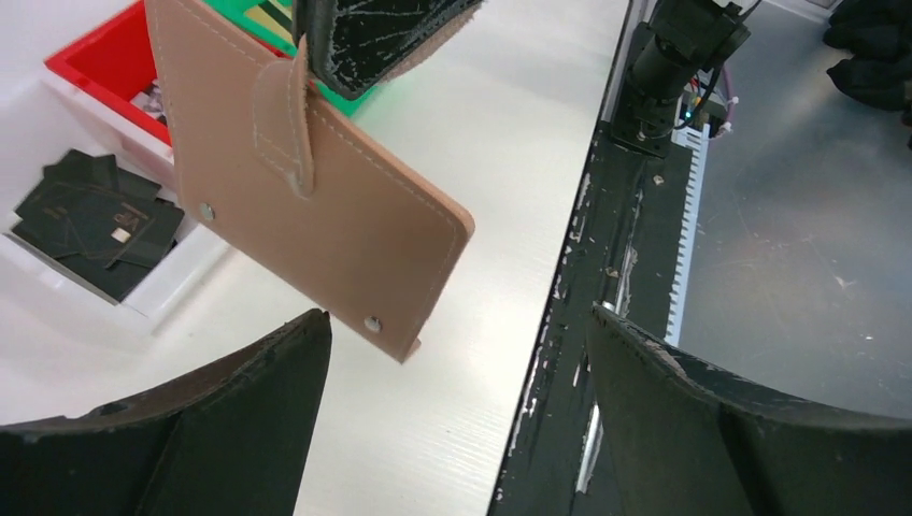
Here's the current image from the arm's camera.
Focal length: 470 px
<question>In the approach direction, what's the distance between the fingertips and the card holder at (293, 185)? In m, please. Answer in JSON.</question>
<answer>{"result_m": 0.013}</answer>
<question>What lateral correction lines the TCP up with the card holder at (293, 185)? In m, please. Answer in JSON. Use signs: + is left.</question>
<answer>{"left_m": 0.043}</answer>
